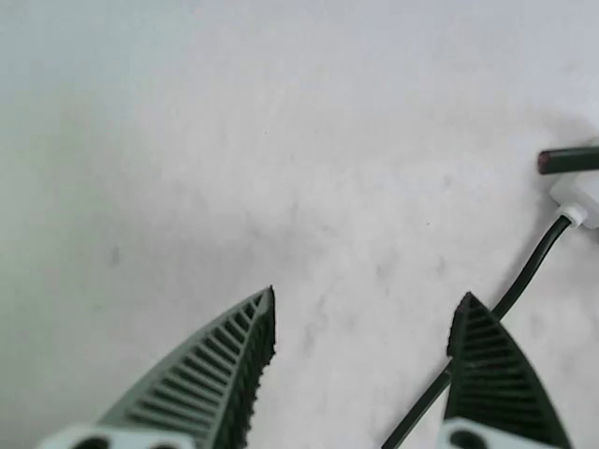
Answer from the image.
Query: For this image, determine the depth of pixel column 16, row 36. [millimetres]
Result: 248 millimetres.
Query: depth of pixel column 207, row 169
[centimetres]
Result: 22.2 centimetres.
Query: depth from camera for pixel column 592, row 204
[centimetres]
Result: 19.4 centimetres.
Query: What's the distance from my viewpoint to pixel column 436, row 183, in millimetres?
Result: 218 millimetres.
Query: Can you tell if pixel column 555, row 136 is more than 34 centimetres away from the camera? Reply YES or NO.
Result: NO.
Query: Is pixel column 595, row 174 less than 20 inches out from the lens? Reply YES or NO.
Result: YES.
